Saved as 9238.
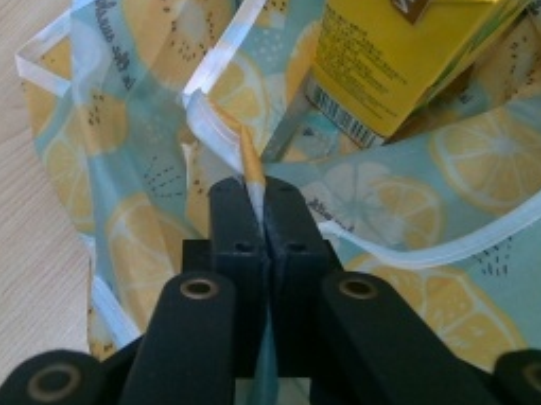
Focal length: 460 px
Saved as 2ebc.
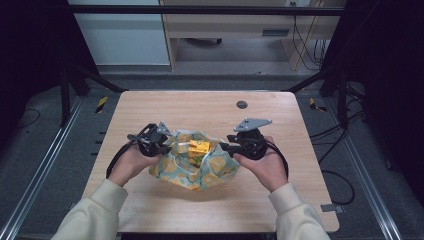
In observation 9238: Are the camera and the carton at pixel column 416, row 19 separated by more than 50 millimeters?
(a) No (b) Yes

(b)

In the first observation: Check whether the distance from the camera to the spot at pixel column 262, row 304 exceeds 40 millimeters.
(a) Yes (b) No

(a)

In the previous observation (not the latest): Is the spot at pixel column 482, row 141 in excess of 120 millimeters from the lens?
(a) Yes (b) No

(a)

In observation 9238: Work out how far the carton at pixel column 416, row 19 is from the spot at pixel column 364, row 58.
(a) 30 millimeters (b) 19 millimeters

(a)

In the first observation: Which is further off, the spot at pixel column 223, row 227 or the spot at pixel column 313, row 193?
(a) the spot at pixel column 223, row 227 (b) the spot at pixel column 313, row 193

(b)

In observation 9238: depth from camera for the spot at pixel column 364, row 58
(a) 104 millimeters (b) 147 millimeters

(b)

